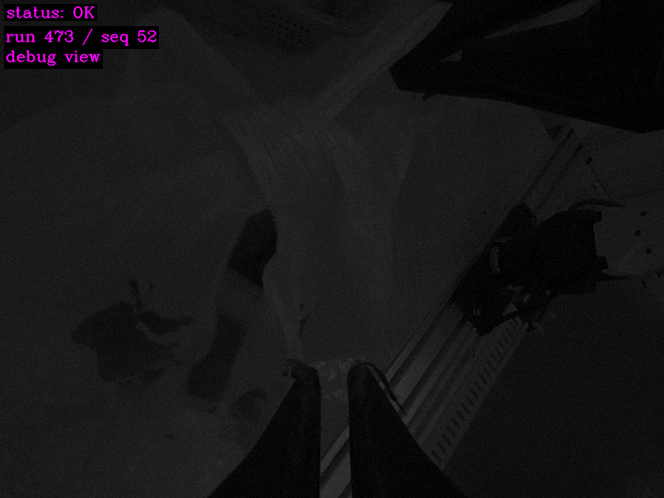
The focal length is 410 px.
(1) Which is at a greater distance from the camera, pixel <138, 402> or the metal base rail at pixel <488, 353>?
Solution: The metal base rail at pixel <488, 353>
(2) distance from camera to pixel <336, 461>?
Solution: 394 millimetres
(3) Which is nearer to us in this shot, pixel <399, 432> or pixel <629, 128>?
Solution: Pixel <399, 432>
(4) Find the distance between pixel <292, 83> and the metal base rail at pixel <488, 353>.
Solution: 400 millimetres
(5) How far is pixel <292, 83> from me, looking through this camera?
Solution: 442 millimetres
